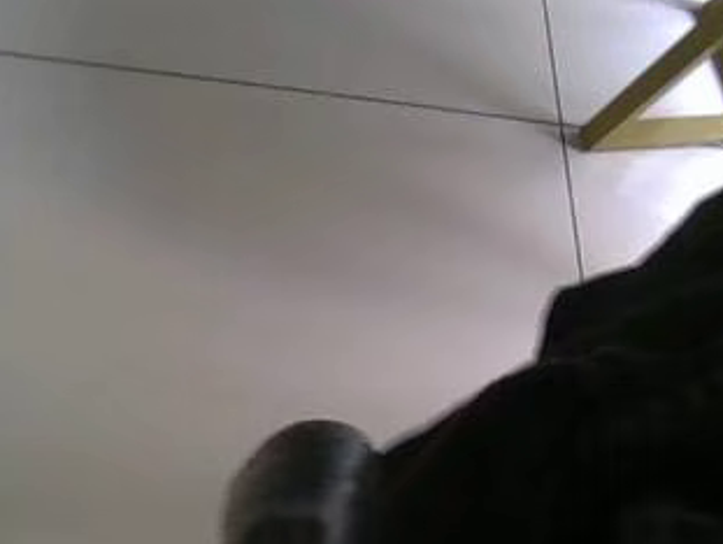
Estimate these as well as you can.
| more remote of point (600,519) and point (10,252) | point (10,252) |
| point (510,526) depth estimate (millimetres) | 96 |
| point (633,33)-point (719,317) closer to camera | point (719,317) |
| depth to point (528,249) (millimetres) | 927 |
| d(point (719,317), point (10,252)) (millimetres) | 762 |
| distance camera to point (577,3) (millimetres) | 1077 |
